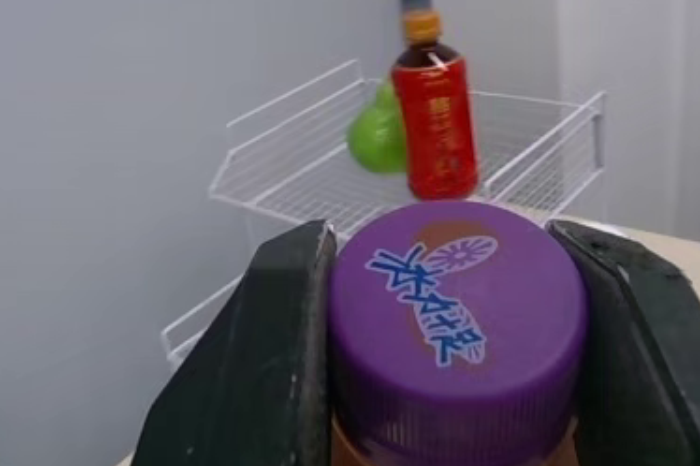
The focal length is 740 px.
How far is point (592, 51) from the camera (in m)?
0.998
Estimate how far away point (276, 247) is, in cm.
8.7
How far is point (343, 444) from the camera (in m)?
0.086
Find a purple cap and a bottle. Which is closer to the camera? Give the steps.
Purple cap: at (457, 298), depth ≈ 8.2 cm
Bottle: at (427, 73), depth ≈ 55.5 cm
Comparison: 8.2 < 55.5
Closer to the camera: purple cap
